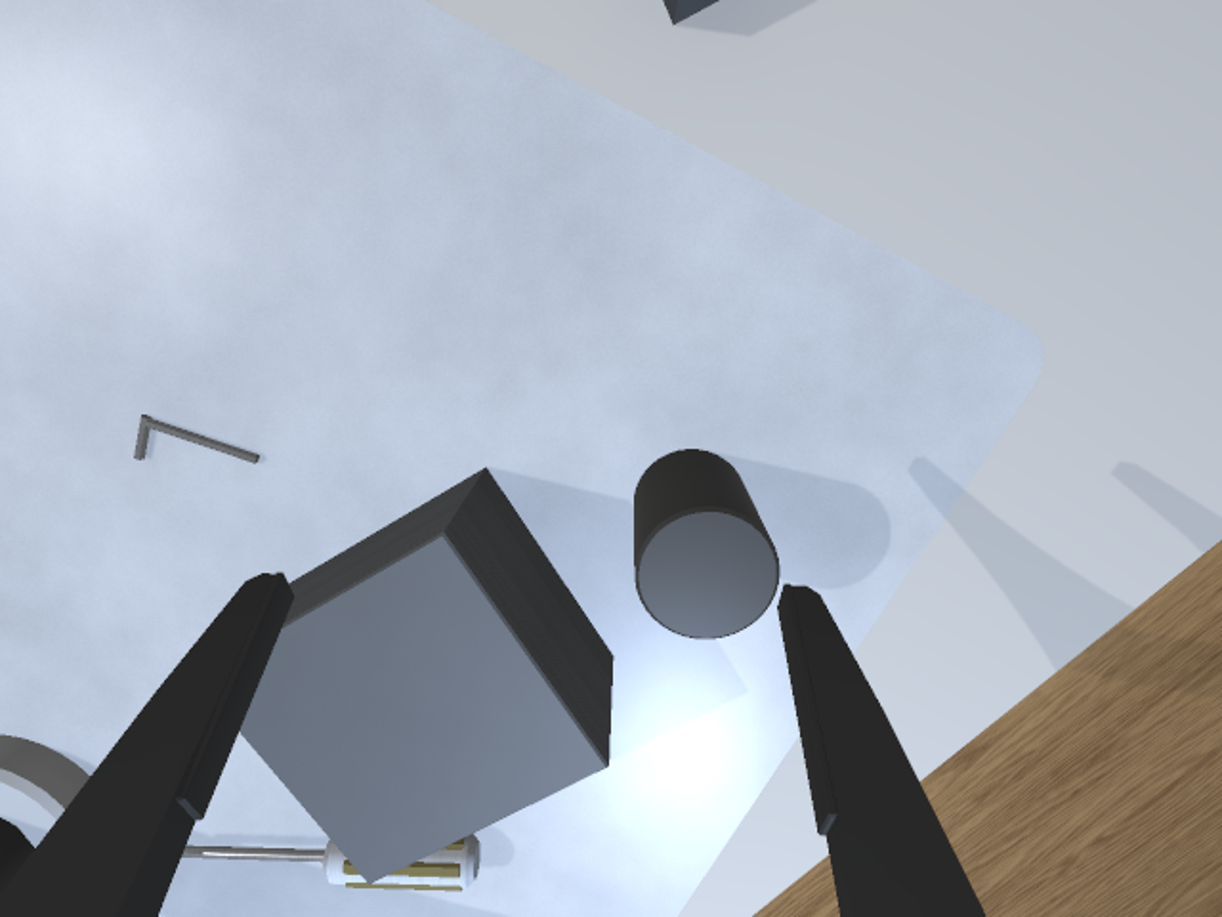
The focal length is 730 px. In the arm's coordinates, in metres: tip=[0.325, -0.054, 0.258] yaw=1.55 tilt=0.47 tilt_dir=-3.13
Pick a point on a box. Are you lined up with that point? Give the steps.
Box: at (432, 682)
Spot straight below the gripper: (594, 373)
Offset right in the image ~ -0.045 m
Offset up in the image ~ -0.085 m
Image right, in the arm's axes = (cos(yaw), sin(yaw)) = (cos(1.55), sin(1.55)) = (0.021, 1.000)
Image up, in the arm's axes = (-sin(yaw), cos(yaw)) = (-1.000, 0.021)
Move = offset right * image right + offset up * image up = -0.045 * (0.021, 1.000) + (-0.085) * (-1.000, 0.021) = (0.084, -0.047) m
Goal = tip + move = (0.325, -0.054) + (0.084, -0.047) = (0.409, -0.101) m
Length of the move = sqrt(0.084**2 + (-0.047)**2) = 0.096 m
Lined up (within 0.02 m)? 0.096 >= 0.02, so no
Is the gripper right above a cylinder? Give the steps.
Cylinder: at (701, 547)
Spot straight below the gripper: (594, 373)
Offset right in the image ~ 0.035 m
Offset up in the image ~ -0.038 m
Image right, in the arm's axes = (cos(yaw), sin(yaw)) = (cos(1.55), sin(1.55)) = (0.021, 1.000)
Image up, in the arm's axes = (-sin(yaw), cos(yaw)) = (-1.000, 0.021)
Move = offset right * image right + offset up * image up = 0.035 * (0.021, 1.000) + (-0.038) * (-1.000, 0.021) = (0.039, 0.034) m
Goal = tip + move = (0.325, -0.054) + (0.039, 0.034) = (0.364, -0.020) m
Length of the move = sqrt(0.039**2 + 0.034**2) = 0.052 m
Lined up (within 0.02 m)? 0.052 >= 0.02, so no
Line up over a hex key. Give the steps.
Hex key: at (188, 436)
Spot straight below the gripper: (594, 373)
Offset right in the image ~ -0.149 m
Offset up in the image ~ -0.026 m
Image right, in the arm's axes = (cos(yaw), sin(yaw)) = (cos(1.55), sin(1.55)) = (0.021, 1.000)
Image up, in the arm's axes = (-sin(yaw), cos(yaw)) = (-1.000, 0.021)
Move = offset right * image right + offset up * image up = -0.149 * (0.021, 1.000) + (-0.026) * (-1.000, 0.021) = (0.023, -0.150) m
Goal = tip + move = (0.325, -0.054) + (0.023, -0.150) = (0.348, -0.204) m
Length of the move = sqrt(0.023**2 + (-0.150)**2) = 0.152 m
Lined up before the move (within 0.02 m)? 0.152 >= 0.02, so no
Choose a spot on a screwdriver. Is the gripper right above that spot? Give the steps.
Screwdriver: at (337, 868)
Spot straight below the gripper: (594, 373)
Offset right in the image ~ -0.103 m
Offset up in the image ~ -0.204 m
Image right, in the arm's axes = (cos(yaw), sin(yaw)) = (cos(1.55), sin(1.55)) = (0.021, 1.000)
Image up, in the arm's axes = (-sin(yaw), cos(yaw)) = (-1.000, 0.021)
Move = offset right * image right + offset up * image up = -0.103 * (0.021, 1.000) + (-0.204) * (-1.000, 0.021) = (0.202, -0.107) m
Goal = tip + move = (0.325, -0.054) + (0.202, -0.107) = (0.527, -0.161) m
Length of the move = sqrt(0.202**2 + (-0.107)**2) = 0.229 m
Lined up (within 0.02 m)? 0.229 >= 0.02, so no
